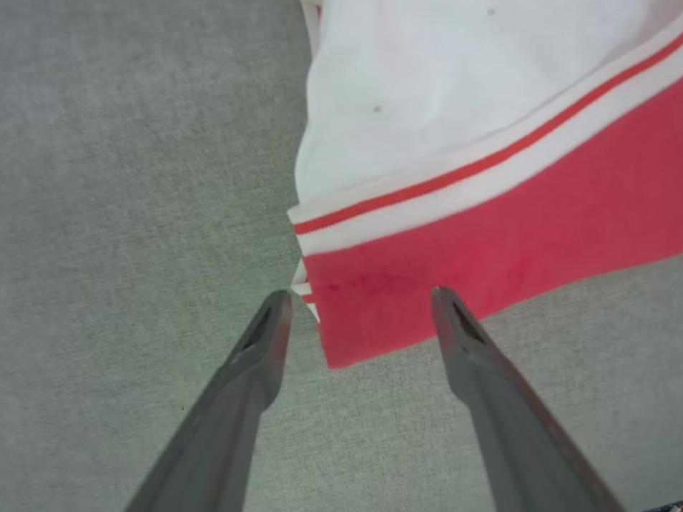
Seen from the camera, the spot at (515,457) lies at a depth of 2.4 inches.
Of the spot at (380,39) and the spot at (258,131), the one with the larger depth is the spot at (258,131).
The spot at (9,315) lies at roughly 6.0 inches from the camera.
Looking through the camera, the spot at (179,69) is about 5.4 inches away.
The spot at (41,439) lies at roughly 6.4 inches from the camera.
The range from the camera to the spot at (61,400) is 6.3 inches.
